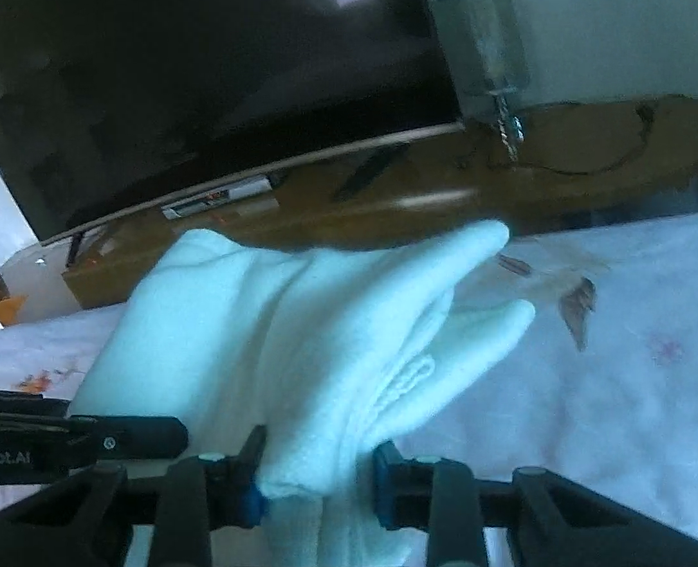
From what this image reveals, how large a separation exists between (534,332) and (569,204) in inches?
14.86

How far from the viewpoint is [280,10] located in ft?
2.255

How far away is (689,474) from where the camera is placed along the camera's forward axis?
0.177 metres

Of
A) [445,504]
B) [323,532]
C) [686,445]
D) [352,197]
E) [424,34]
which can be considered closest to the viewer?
[445,504]

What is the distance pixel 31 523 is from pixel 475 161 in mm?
782

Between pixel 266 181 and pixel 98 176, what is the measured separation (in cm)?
41.9

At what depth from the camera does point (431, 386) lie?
0.137 meters

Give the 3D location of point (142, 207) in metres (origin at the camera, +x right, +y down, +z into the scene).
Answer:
(-0.464, -0.180, 1.016)

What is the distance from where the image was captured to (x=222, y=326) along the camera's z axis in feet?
0.665

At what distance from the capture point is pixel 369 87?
74.1 cm

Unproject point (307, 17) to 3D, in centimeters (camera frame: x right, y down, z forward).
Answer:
(-5.9, -42.7, 68.7)

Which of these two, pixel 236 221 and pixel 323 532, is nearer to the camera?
pixel 323 532

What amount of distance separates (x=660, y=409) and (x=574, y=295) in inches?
4.42

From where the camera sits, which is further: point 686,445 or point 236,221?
point 236,221

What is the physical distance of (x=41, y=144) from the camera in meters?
0.964

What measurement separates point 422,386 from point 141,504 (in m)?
0.084

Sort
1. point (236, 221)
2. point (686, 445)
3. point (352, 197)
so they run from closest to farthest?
point (686, 445), point (352, 197), point (236, 221)

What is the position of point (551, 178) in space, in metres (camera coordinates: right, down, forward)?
(0.291, -0.155, 0.641)

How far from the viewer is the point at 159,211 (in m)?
1.121

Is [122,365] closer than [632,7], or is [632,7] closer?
[122,365]

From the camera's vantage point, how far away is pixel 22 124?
93.6 cm

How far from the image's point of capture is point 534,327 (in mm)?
297

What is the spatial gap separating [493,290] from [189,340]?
0.226 metres
